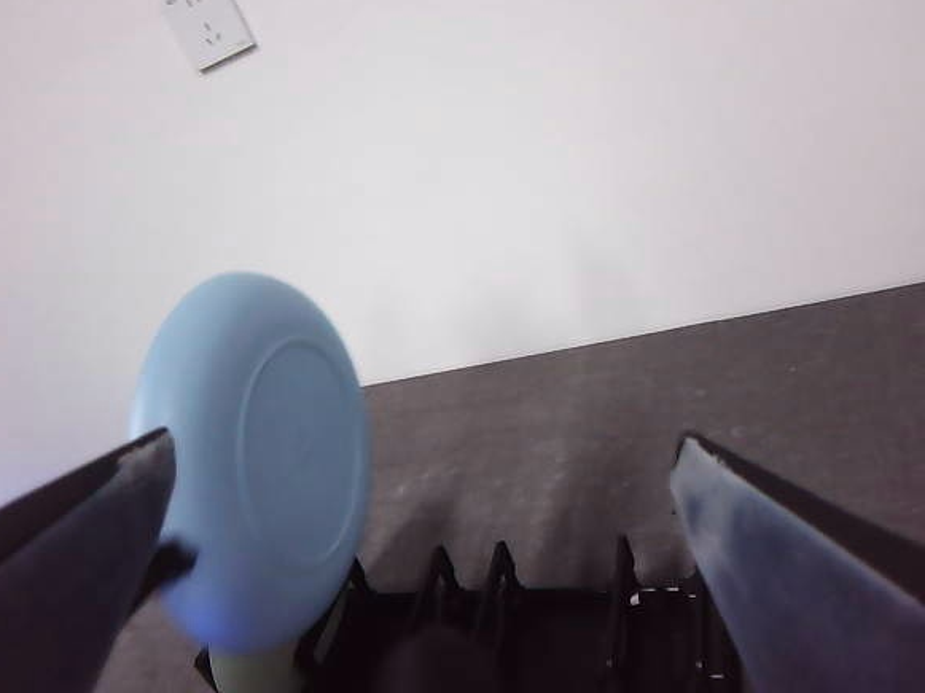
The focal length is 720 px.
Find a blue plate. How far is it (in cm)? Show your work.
Pixel: (247, 375)
Opposite edges: (218, 275), (292, 638)
Apparent size = sqrt((292 - 218)**2 + (638 - 275)**2) = 370 px
Actual size ~ 18.6 cm
Distance = focal length * actual size / apparent size = 720 * 18.6 / 370 = 36.2 cm
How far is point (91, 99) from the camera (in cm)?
91.3
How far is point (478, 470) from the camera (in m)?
0.766
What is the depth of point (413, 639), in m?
0.534
